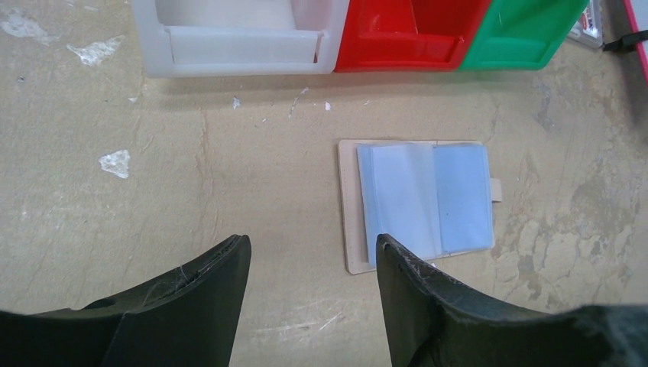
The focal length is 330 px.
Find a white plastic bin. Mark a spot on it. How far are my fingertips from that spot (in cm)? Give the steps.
Where the fingertips would meet: at (311, 242), depth ≈ 14.8 cm
White plastic bin: at (205, 37), depth ≈ 18.3 cm
Forward = object depth - fingertip depth = 18.3 - 14.8 = 3.5 cm
Right of the fingertips ≈ -6.1 cm
Down from the fingertips ≈ -10.9 cm
Total distance = √(forward² + right² + down²) = √(3.5² + (-6.1)² + (-10.9)²) = 13.0 cm
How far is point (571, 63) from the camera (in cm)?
40.7
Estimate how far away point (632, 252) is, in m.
0.417
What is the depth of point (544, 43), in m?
0.311
